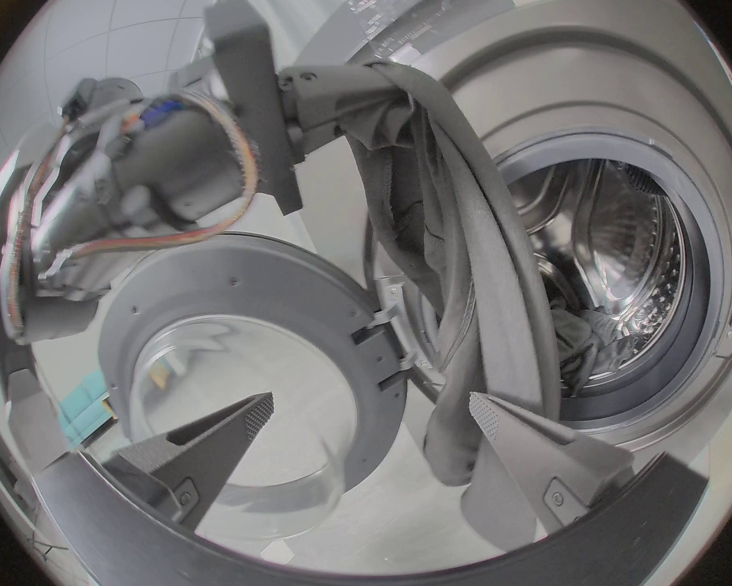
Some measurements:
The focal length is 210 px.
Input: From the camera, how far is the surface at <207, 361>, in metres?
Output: ~0.190 m.
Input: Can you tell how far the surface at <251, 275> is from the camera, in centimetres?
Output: ~19.1 cm.
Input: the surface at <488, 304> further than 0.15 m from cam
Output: No.
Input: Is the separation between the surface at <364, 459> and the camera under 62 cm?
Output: Yes.
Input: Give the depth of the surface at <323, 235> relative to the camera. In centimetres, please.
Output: ~28.3 cm.
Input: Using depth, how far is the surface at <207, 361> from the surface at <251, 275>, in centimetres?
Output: ~10.9 cm.
